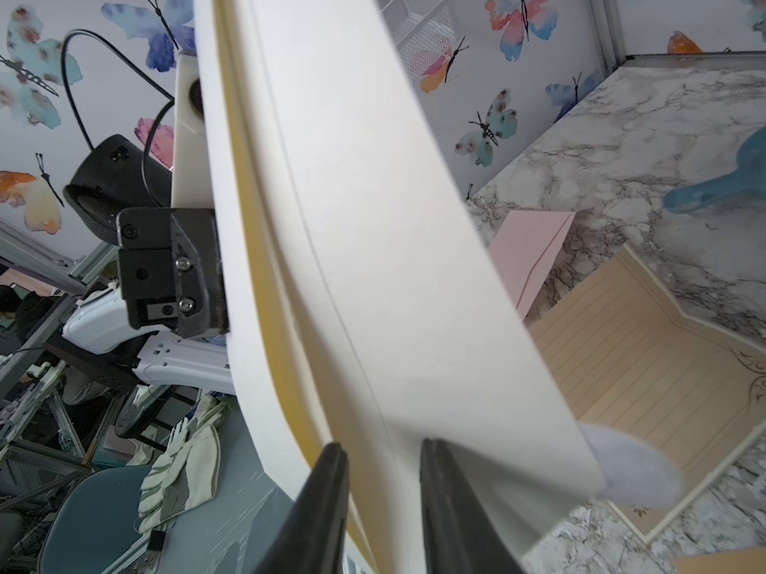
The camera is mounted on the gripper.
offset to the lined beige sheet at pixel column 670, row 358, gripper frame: 29 cm right, then 13 cm down, then 20 cm forward
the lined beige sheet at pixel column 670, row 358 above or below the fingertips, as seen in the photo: above
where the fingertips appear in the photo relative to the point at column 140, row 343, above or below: below
